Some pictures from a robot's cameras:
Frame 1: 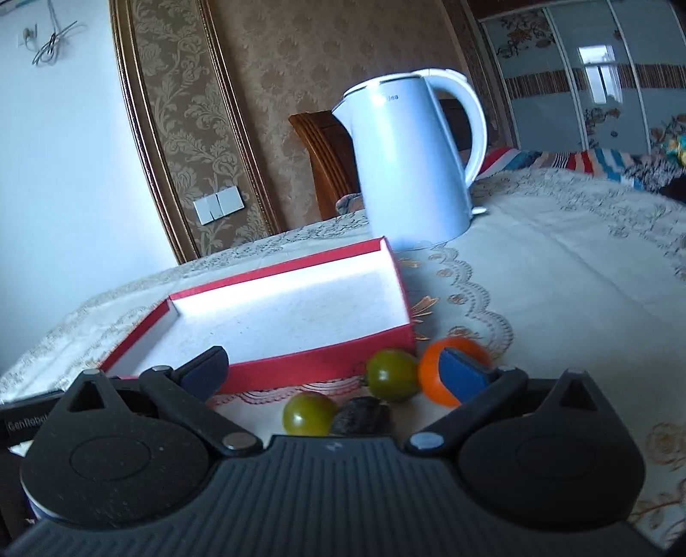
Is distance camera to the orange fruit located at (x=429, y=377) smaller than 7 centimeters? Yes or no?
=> no
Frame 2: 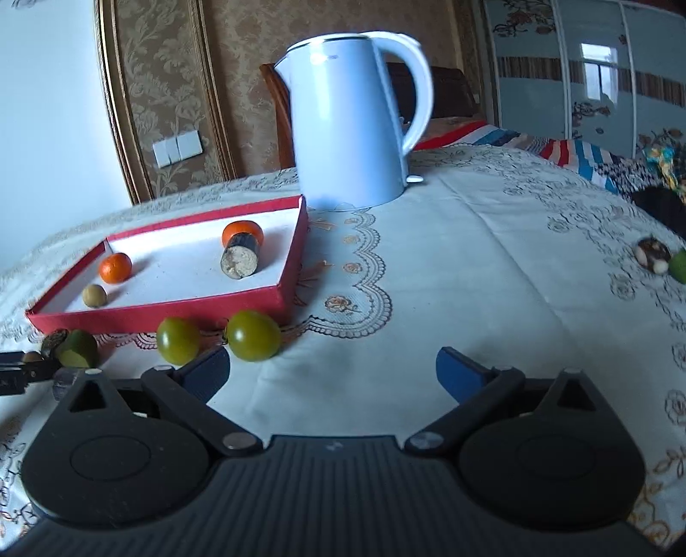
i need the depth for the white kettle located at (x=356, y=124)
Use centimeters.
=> 36.3
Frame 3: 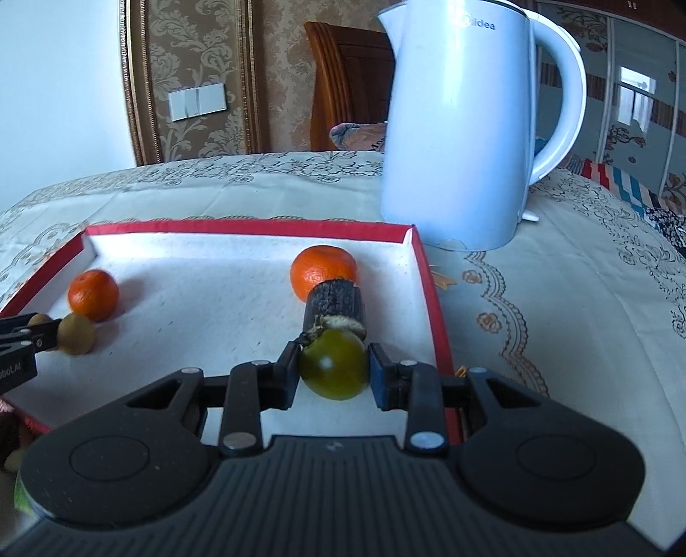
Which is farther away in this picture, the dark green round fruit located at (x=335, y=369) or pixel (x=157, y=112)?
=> pixel (x=157, y=112)
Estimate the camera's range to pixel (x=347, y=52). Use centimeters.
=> 97.2
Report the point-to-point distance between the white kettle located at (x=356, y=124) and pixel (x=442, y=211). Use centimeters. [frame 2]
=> 14.8
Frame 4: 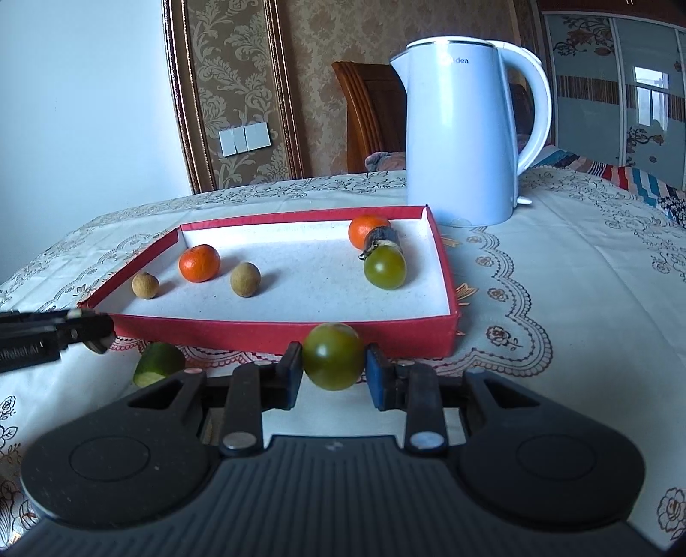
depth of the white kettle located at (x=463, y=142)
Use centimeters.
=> 32.4
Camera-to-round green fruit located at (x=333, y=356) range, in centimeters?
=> 12.5
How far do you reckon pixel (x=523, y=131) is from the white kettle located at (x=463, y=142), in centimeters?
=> 207.5
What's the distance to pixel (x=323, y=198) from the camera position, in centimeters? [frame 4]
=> 50.5
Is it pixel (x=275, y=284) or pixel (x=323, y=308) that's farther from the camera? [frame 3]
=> pixel (x=275, y=284)
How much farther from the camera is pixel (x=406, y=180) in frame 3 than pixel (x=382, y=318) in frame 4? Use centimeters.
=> 4.6
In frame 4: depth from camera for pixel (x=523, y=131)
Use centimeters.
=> 180.5
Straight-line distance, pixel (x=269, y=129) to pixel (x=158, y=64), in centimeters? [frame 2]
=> 55.7
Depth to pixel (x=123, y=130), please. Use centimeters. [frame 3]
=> 70.2
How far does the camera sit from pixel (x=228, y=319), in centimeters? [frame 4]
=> 25.0
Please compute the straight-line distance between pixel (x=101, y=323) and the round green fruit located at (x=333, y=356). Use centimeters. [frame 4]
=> 16.6
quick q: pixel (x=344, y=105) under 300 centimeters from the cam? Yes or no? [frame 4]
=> yes
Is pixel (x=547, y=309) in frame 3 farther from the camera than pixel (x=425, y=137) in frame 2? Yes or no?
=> no
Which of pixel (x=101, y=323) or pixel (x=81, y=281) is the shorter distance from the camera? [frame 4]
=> pixel (x=101, y=323)
